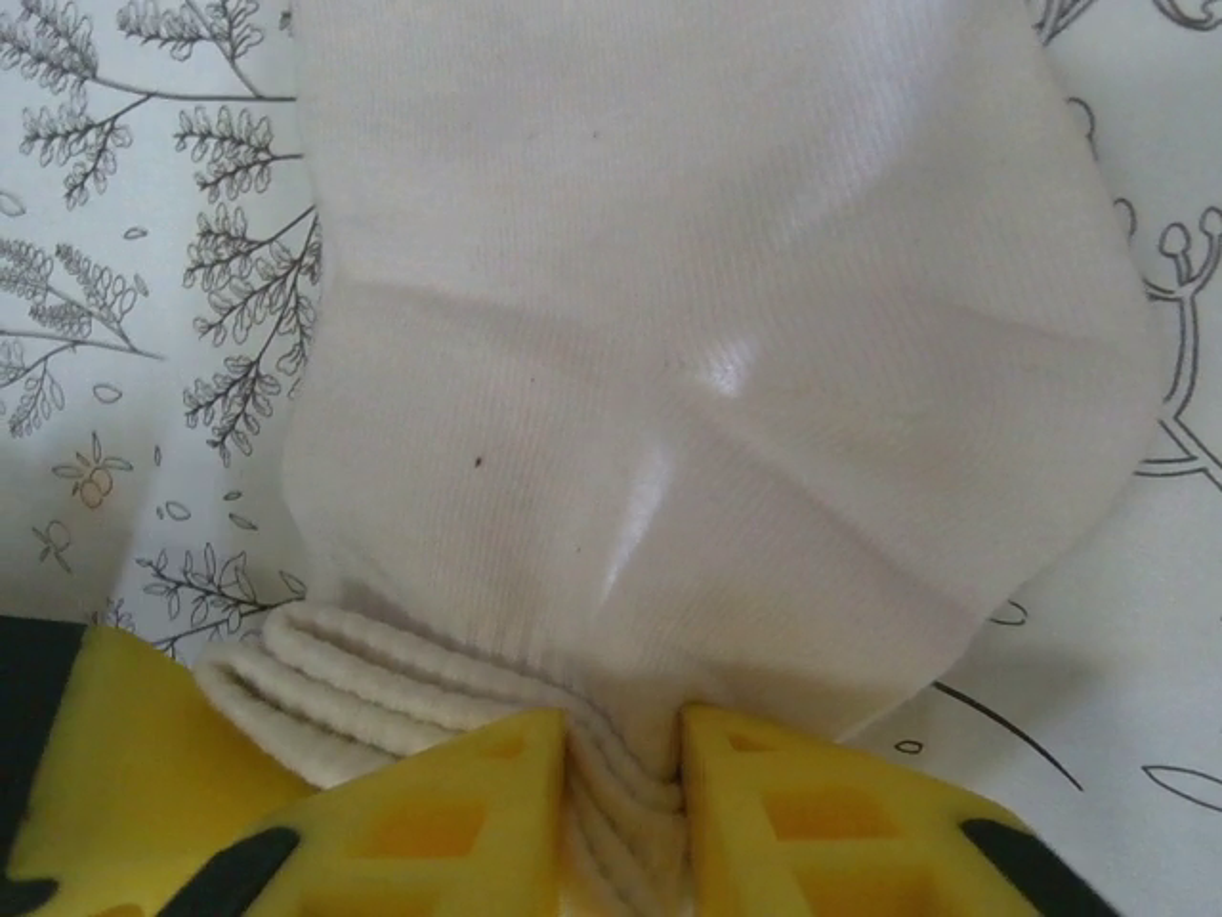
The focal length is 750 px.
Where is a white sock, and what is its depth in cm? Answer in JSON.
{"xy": [736, 354], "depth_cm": 8.3}
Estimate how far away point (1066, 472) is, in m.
0.077
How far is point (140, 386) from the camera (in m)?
0.122
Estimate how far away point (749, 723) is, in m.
0.083
